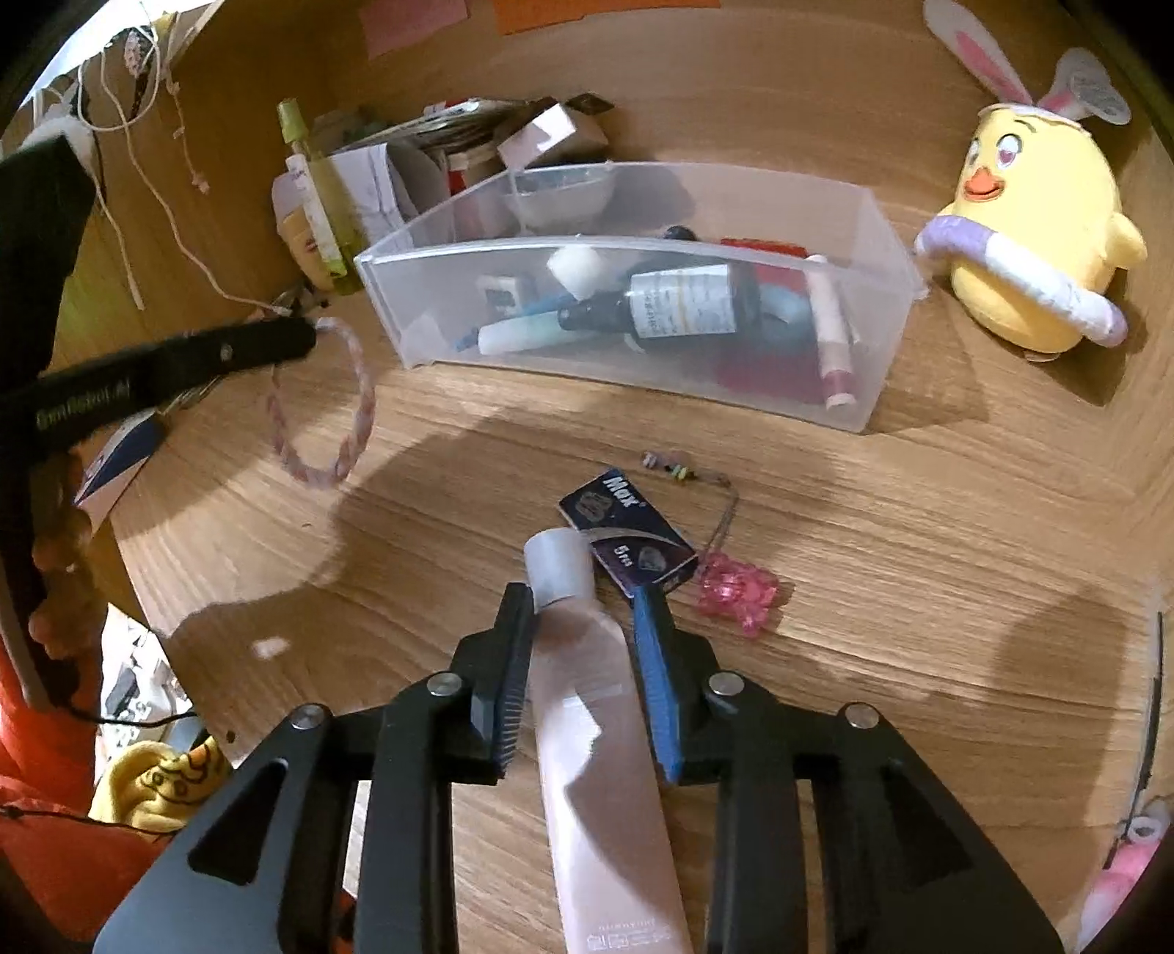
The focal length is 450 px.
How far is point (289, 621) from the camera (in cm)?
15.5
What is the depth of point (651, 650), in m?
0.09
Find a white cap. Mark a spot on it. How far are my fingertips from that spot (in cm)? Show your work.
Where the fingertips would meet: at (581, 612), depth: about 12.9 cm
White cap: at (560, 568), depth: about 13.0 cm
Forward = object depth - fingertip depth = 13.0 - 12.9 = 0.1 cm
Right of the fingertips: about -0.6 cm
Down from the fingertips: about -1.3 cm
Total distance = sqrt(forward^2 + right^2 + down^2) = sqrt(0.1^2 + (-0.6)^2 + (-1.3)^2) = 1.4 cm
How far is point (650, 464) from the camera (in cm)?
17.6
